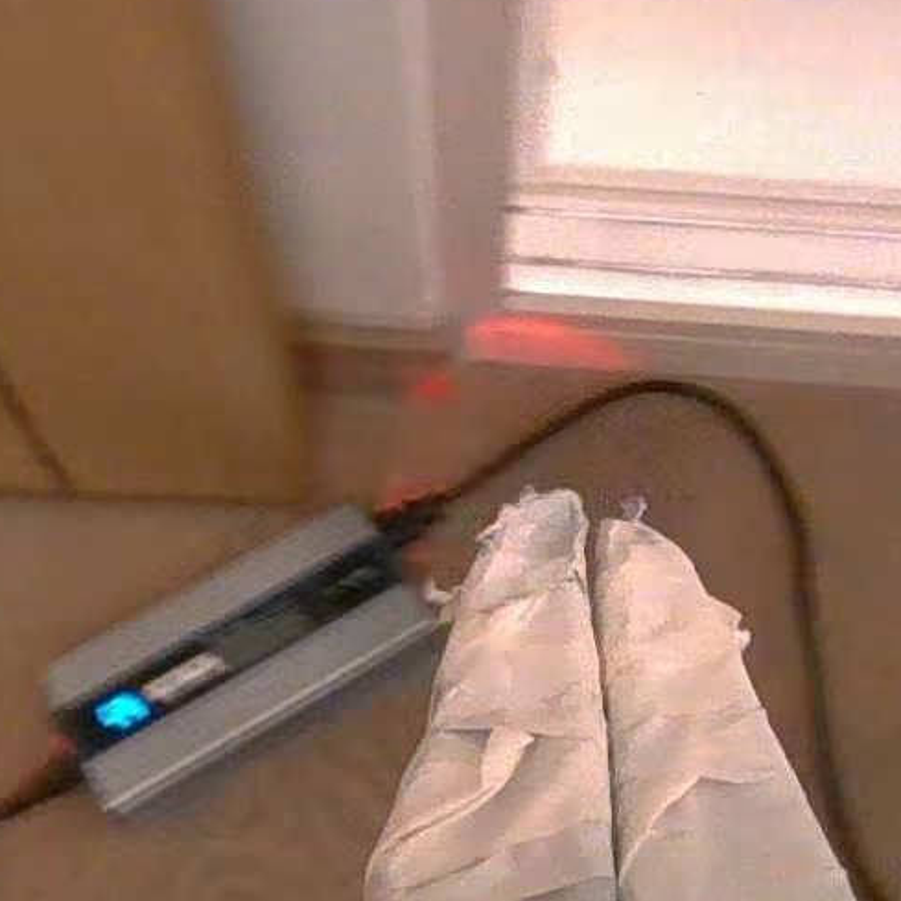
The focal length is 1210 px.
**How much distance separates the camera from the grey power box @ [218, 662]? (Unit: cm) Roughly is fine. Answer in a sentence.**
Relative to the camera, the grey power box @ [218, 662] sits at a depth of 71 centimeters.

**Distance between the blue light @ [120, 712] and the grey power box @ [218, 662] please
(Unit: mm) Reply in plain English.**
Straight-line distance, the blue light @ [120, 712] to the grey power box @ [218, 662]: 62 millimeters.

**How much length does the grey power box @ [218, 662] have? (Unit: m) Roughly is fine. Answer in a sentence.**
The overall length of the grey power box @ [218, 662] works out to 0.21 meters.

